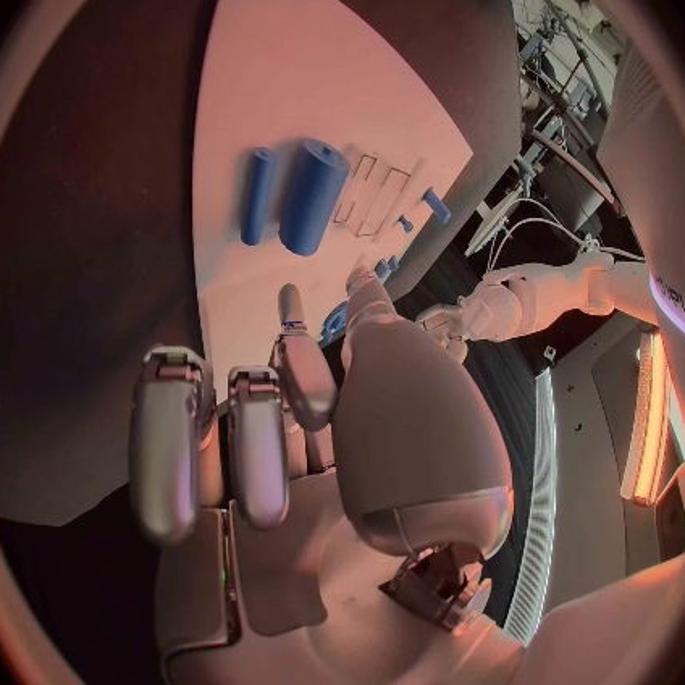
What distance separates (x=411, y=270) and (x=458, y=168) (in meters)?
0.310

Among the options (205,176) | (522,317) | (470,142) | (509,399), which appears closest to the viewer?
(205,176)

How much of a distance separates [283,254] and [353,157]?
91 mm

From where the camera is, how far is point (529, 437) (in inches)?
60.84

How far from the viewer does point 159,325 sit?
0.133 meters

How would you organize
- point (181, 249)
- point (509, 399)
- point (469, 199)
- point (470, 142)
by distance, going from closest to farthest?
1. point (181, 249)
2. point (470, 142)
3. point (469, 199)
4. point (509, 399)

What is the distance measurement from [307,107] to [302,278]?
0.497ft

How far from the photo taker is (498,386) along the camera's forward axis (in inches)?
59.72

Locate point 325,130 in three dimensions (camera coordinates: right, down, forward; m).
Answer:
(-0.011, -0.114, 0.119)

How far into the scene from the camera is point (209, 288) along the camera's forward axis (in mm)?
149

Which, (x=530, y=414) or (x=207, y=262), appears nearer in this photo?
(x=207, y=262)

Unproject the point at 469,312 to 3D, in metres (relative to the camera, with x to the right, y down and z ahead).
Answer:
(0.247, -0.047, 0.381)

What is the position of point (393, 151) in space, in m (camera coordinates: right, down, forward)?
(0.049, -0.147, 0.174)

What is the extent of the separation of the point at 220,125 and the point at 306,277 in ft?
0.550

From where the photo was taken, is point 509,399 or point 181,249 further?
point 509,399

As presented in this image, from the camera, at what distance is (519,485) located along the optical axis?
1.206 meters

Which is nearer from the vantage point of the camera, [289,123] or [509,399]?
[289,123]

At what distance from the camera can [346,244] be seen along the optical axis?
0.819ft

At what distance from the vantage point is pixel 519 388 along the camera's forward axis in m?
1.753

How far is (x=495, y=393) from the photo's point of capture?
1.455 metres

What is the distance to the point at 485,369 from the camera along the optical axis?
4.940 ft

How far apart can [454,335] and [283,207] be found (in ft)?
1.346

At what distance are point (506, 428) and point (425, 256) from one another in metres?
1.493
